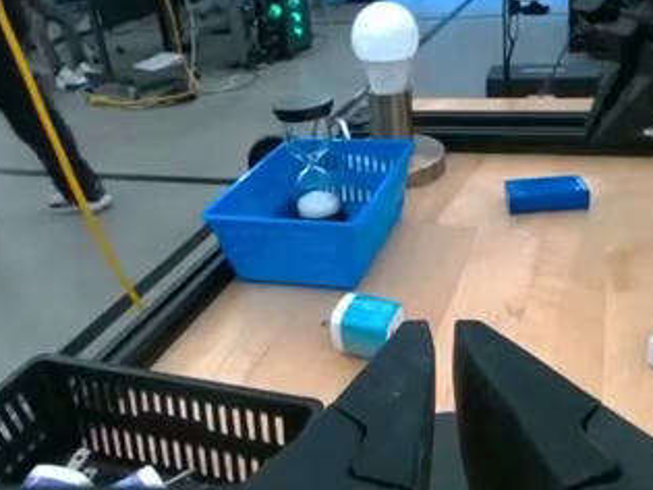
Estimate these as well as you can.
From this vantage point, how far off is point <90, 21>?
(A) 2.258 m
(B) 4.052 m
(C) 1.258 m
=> B
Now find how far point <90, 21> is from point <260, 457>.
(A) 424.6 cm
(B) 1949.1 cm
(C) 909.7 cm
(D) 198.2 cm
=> A
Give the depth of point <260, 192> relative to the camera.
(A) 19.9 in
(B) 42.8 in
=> A
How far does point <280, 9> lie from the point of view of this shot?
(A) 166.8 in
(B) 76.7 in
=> A
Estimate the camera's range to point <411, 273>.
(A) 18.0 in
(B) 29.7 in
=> A
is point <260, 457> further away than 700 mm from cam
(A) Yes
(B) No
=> B
